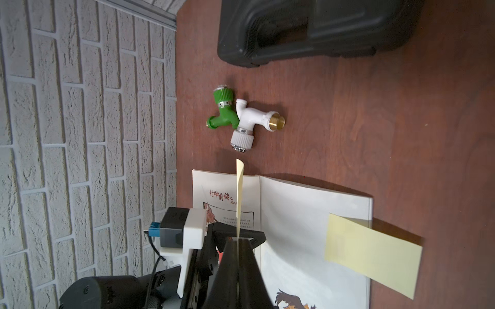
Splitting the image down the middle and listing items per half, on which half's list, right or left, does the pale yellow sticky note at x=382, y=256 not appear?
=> left
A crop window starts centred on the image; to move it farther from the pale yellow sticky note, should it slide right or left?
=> left
